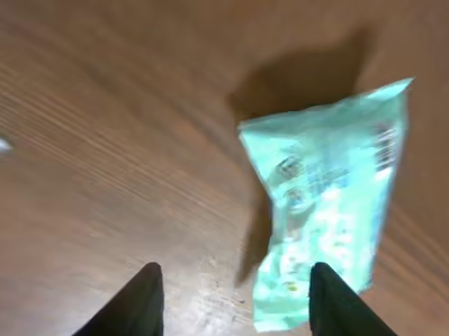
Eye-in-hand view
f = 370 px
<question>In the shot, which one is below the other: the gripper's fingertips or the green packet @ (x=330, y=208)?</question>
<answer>the gripper's fingertips</answer>
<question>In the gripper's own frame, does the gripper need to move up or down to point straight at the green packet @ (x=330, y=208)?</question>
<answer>down</answer>
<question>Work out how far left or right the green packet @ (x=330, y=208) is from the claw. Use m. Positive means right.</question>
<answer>0.04</answer>
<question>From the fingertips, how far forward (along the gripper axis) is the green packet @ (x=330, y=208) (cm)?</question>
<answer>7</answer>
